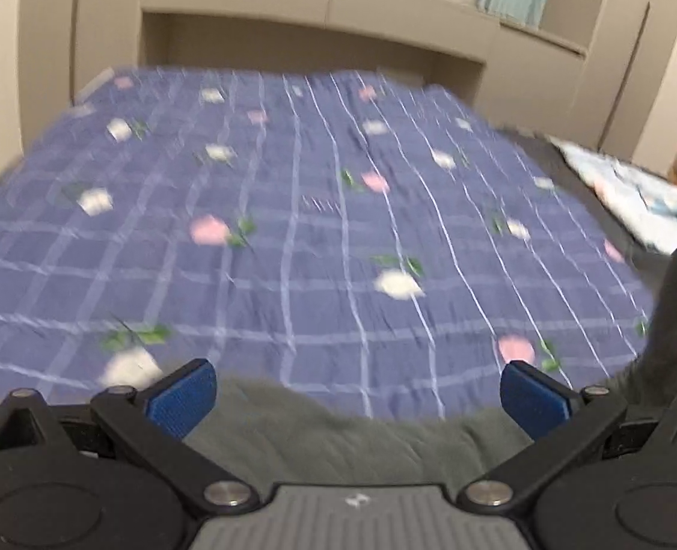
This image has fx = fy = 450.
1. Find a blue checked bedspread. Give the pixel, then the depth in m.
(294,230), 0.53 m
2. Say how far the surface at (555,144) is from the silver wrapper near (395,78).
No silver wrapper in view, so I can't say.
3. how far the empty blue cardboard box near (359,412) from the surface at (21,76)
I can't tell, because I don't see any empty blue cardboard box.
